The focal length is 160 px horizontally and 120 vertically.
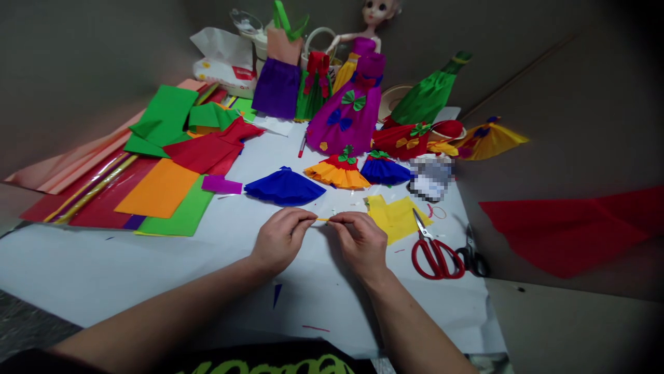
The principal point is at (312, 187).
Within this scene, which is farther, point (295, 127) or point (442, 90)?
point (295, 127)

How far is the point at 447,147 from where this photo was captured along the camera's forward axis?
1.408 feet

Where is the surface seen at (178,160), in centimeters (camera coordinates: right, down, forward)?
(-25.7, -6.9, 30.9)

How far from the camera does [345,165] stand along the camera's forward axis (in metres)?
0.378

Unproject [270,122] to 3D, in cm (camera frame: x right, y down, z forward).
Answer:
(-10.9, -22.8, 42.5)

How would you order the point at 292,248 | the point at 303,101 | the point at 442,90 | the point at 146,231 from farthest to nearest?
1. the point at 303,101
2. the point at 442,90
3. the point at 146,231
4. the point at 292,248

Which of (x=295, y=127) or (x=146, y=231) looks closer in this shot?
(x=146, y=231)

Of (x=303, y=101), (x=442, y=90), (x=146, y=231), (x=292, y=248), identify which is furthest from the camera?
(x=303, y=101)

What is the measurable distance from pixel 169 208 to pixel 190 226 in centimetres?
5.2

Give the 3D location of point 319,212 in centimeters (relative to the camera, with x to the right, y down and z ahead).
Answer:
(1.4, 6.7, 32.3)

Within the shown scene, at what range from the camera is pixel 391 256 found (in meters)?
0.297

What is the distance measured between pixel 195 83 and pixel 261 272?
1.887 feet

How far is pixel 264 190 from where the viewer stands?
0.274m

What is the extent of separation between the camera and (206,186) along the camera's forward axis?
11.74 inches

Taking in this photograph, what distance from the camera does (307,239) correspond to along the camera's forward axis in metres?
0.287

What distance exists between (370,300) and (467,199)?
1.271 ft

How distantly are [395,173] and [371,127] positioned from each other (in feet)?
0.457

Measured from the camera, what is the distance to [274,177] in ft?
1.053

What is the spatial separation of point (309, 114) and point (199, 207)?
15.80 inches

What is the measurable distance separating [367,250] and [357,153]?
0.954 ft

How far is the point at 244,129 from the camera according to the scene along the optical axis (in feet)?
1.260

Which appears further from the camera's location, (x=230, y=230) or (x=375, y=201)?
(x=375, y=201)

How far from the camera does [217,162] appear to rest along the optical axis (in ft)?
1.101
